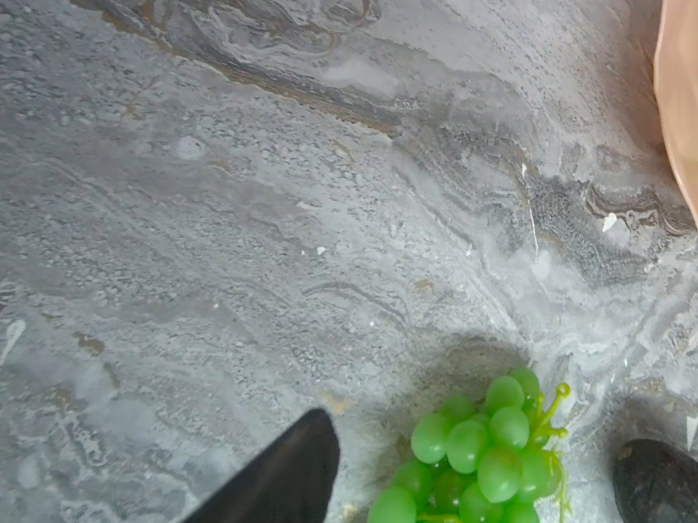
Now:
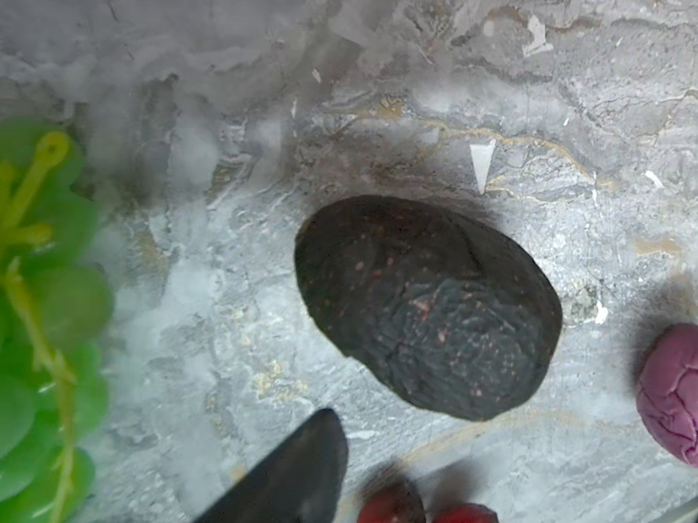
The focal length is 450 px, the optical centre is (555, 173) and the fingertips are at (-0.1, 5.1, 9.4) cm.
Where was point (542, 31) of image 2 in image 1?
out of view
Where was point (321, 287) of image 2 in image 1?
[648, 491]
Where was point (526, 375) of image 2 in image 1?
out of view
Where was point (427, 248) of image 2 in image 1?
out of view
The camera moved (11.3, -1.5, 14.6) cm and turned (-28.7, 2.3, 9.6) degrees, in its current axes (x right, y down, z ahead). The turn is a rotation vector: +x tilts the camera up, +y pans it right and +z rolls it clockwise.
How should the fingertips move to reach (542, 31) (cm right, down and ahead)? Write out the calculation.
Same point in image 1: out of view, so can't triangulate
Depth ≈ 17.1 cm
Right of the camera ≈ -0.5 cm
Down from the camera ≈ -5.1 cm
From the fingertips = (right, down, depth) - fingertips = (-0.5, -5.1, 17.1) - (-0.1, 5.1, 9.4) = (-0.4, -10.2, 7.7) cm
Would closing now pinch that exact spot? no
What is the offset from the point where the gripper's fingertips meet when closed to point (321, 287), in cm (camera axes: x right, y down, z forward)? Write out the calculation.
Same point in image 1: (648, 491)
Lens distortion: small
Without the rotation = (648, 491) rotated by (28.7, -2.3, -9.6) degrees = (640, 210)
Parallax in x = 640 - 321 = 319 px
Pixels from centre = 640 - 555 = 85 px
Depth = (focal length * move right - pixels from centre * move ahead) / parallax = (450 * 11.3 - 85 * 14.6) / 319 = (5085 - 1241) / 319 = 3844 / 319 = 12.1 cm
Right of the camera ≈ -6.3 cm
Down from the camera ≈ 2.8 cm
From the fingertips = (right, down, depth) - fingertips = (-6.3, 2.8, 12.1) - (-0.1, 5.1, 9.4) = (-6.2, -2.3, 2.7) cm
Would closing now pinch that exact spot? no
